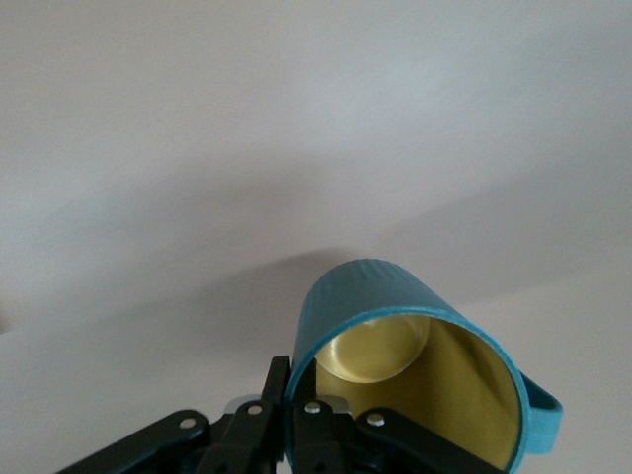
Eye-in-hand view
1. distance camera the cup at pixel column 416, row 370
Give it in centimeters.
20.0 cm
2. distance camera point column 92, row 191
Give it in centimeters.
26.4 cm
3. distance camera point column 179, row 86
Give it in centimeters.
25.0 cm
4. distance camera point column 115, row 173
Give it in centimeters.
26.2 cm
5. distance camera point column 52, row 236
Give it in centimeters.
27.1 cm
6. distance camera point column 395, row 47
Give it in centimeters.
24.8 cm
